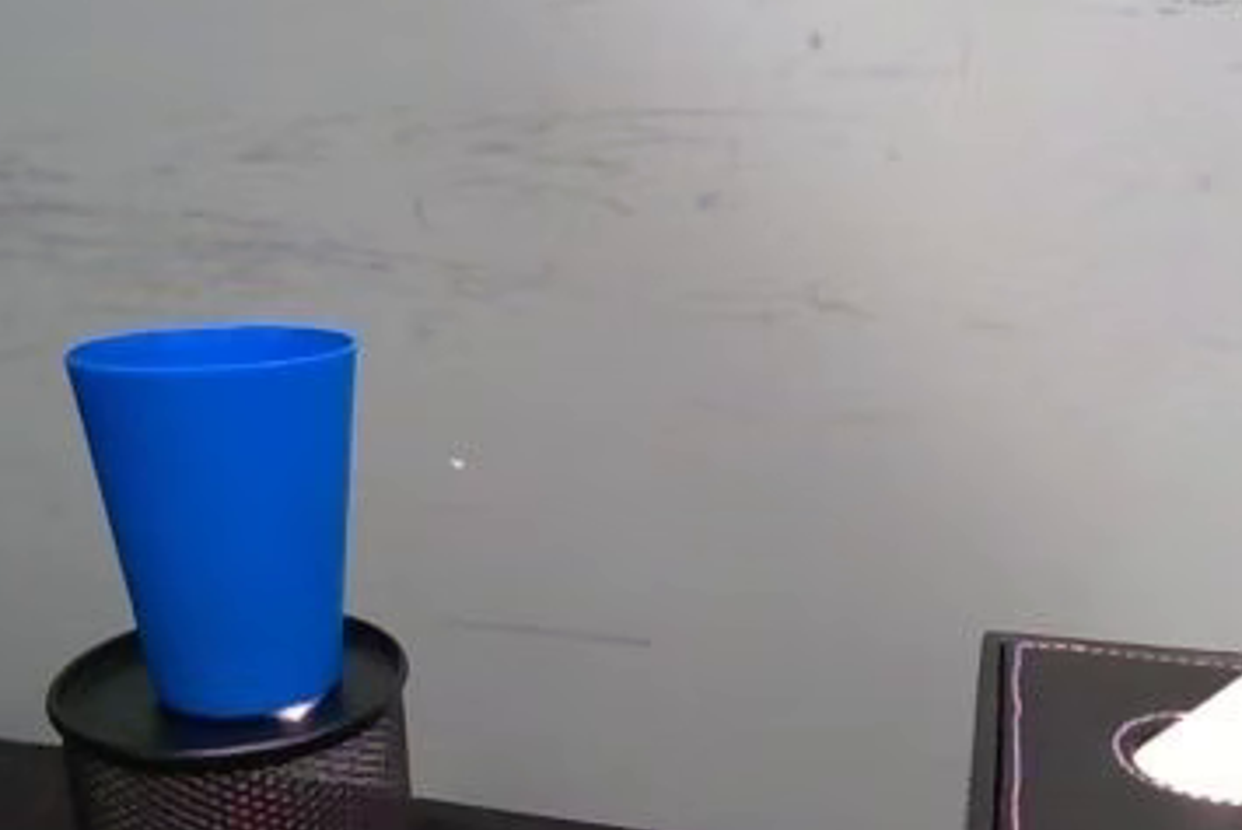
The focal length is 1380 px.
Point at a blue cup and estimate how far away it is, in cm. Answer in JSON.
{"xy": [218, 425], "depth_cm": 28.0}
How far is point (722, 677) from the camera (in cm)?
72.8
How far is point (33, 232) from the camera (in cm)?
75.0
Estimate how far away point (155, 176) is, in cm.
71.6
